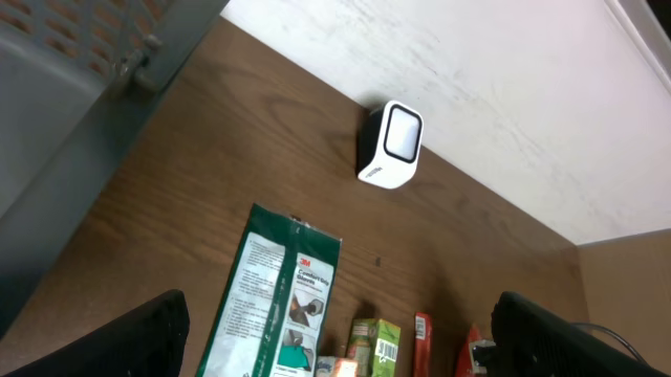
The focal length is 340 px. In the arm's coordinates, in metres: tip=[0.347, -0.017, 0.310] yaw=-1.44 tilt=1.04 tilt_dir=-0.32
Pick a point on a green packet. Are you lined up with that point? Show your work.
Green packet: at (271, 313)
Spot straight below the gripper: (142, 331)
Error right in the picture ≈ 0.127 m
Error up in the picture ≈ 0.024 m
Picture right, in the arm's axes = (cos(yaw), sin(yaw)) = (cos(-1.44), sin(-1.44)) = (0.130, -0.991)
Picture up, in the arm's axes = (-sin(yaw), cos(yaw)) = (0.991, 0.130)
Move = error right · picture right + error up · picture up = 0.127 · (0.130, -0.991) + 0.024 · (0.991, 0.130) = (0.040, -0.123) m
Goal = tip + move = (0.347, -0.017) + (0.040, -0.123) = (0.387, -0.140) m
Length of the move = √(0.040² + (-0.123)²) = 0.129 m
Lined up (within 0.02 m)? 0.129 ≥ 0.02, so no
